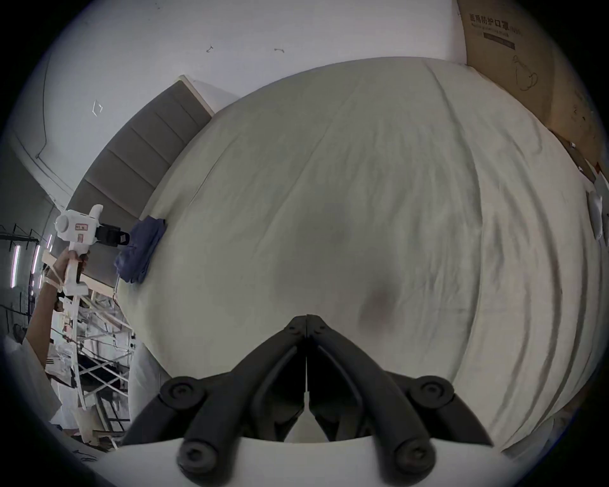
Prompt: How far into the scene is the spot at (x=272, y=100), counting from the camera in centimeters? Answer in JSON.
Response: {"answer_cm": 47.6}

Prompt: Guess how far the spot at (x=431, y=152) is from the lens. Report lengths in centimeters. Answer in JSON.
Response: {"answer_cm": 17.1}

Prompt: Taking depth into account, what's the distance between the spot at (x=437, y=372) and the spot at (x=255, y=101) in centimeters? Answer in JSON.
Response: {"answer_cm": 86.3}

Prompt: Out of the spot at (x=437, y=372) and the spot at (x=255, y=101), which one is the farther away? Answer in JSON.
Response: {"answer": "spot at (x=255, y=101)"}

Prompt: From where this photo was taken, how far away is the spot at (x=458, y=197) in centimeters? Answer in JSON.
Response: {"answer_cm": 13.7}

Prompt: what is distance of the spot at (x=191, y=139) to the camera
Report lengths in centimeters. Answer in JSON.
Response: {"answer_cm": 73.6}

